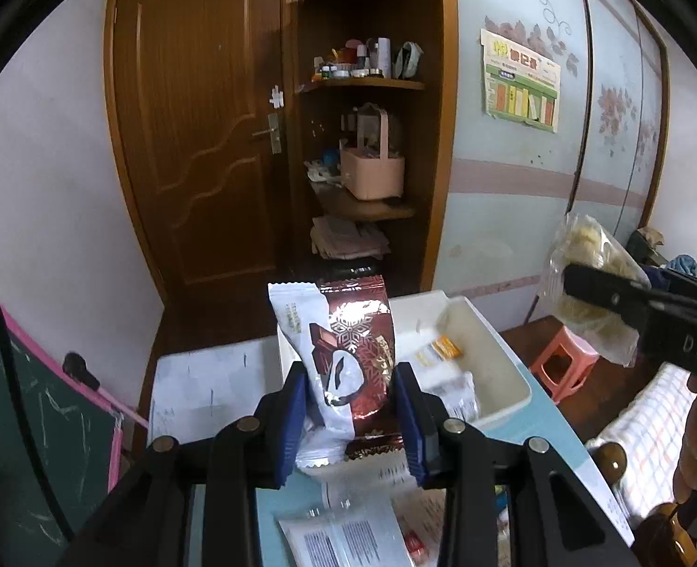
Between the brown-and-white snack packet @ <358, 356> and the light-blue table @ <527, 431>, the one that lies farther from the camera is the light-blue table.
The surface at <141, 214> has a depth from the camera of 1.15 meters.
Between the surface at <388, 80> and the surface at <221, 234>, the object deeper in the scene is the surface at <221, 234>.
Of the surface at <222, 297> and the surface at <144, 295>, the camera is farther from the surface at <222, 297>.
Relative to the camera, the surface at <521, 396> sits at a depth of 0.32 meters.
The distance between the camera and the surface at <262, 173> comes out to 1.25 meters.
